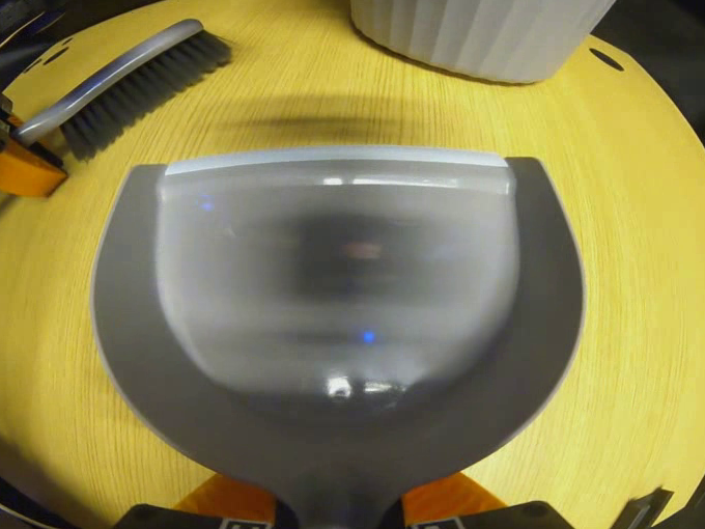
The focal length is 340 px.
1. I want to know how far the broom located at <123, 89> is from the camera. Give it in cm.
~15.4 centimetres.
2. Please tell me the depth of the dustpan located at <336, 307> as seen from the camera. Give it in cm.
~15.1 centimetres.
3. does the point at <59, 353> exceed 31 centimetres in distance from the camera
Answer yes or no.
No.
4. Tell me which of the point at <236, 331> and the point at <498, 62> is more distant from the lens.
The point at <498, 62>.
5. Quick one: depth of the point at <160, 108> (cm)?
~18.6 centimetres.
